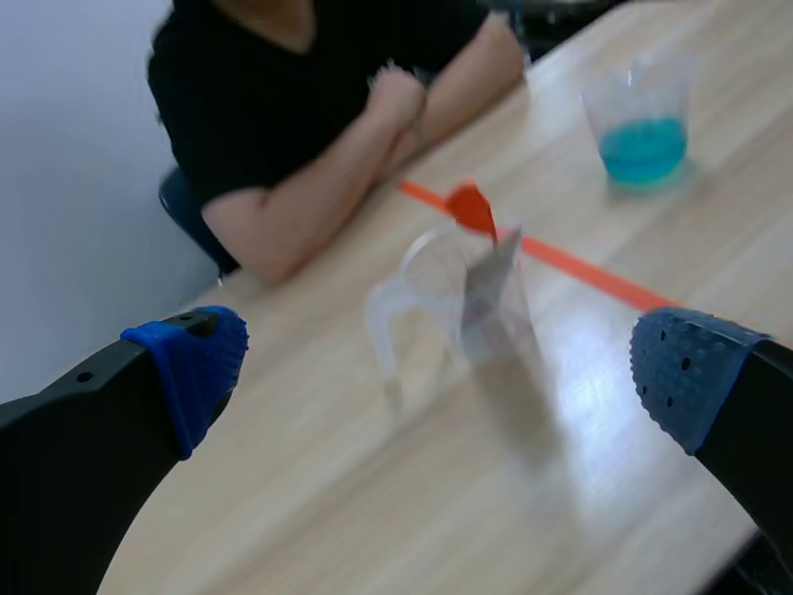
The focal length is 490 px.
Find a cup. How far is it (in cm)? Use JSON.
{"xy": [637, 108], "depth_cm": 42.3}
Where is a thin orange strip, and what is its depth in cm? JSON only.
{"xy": [637, 296], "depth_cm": 38.4}
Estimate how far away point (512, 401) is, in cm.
36.5
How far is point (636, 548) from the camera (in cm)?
27.1
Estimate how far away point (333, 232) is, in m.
0.64
